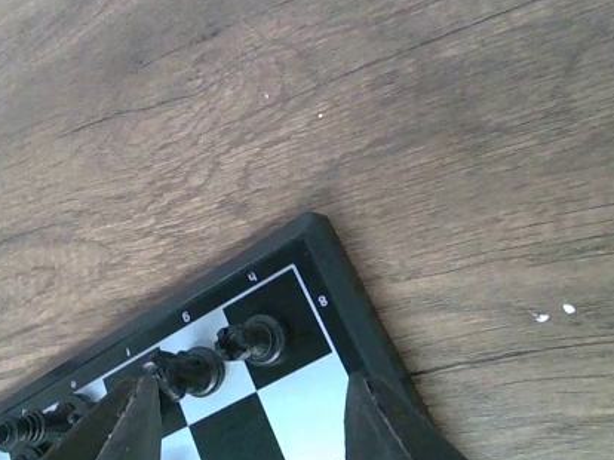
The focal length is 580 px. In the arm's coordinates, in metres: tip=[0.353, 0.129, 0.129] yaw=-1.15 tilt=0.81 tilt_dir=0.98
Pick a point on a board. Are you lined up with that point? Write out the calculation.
Board: pixel (252, 451)
Going straight down, the gripper lands at: (420, 374)
Error right in the picture ≈ -0.055 m
Error up in the picture ≈ -0.027 m
Picture right, in the arm's axes = (cos(yaw), sin(yaw)) = (cos(-1.15), sin(-1.15)) = (0.408, -0.913)
Picture up, in the arm's axes = (-sin(yaw), cos(yaw)) = (0.913, 0.408)
Move = error right * picture right + error up * picture up = -0.055 * (0.408, -0.913) + (-0.027) * (0.913, 0.408) = (-0.047, 0.039) m
Target = tip + move = (0.353, 0.129) + (-0.047, 0.039) = (0.306, 0.168) m
Length of the move = sqrt((-0.047)^2 + 0.039^2) = 0.061 m
Lined up (within 0.02 m)? 0.061 >= 0.02, so no
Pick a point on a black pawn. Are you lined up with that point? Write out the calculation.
Black pawn: pixel (255, 340)
Going straight down, the gripper lands at: (420, 374)
Error right in the picture ≈ -0.046 m
Error up in the picture ≈ 0.011 m
Picture right, in the arm's axes = (cos(yaw), sin(yaw)) = (cos(-1.15), sin(-1.15)) = (0.408, -0.913)
Picture up, in the arm's axes = (-sin(yaw), cos(yaw)) = (0.913, 0.408)
Move = error right * picture right + error up * picture up = -0.046 * (0.408, -0.913) + 0.011 * (0.913, 0.408) = (-0.009, 0.046) m
Target = tip + move = (0.353, 0.129) + (-0.009, 0.046) = (0.344, 0.175) m
Length of the move = sqrt((-0.009)^2 + 0.046^2) = 0.047 m
Lined up (within 0.02 m)? 0.047 >= 0.02, so no
